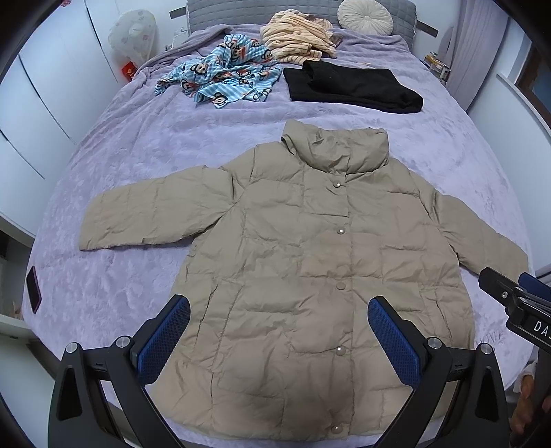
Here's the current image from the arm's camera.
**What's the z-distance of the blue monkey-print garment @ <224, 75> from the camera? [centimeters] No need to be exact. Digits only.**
58

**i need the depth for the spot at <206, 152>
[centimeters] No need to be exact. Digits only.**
48

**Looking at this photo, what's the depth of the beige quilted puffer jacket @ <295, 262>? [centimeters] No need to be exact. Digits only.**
35

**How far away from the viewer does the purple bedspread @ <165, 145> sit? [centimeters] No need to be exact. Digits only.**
51

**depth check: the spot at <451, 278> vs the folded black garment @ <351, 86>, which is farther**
folded black garment @ <351, 86>

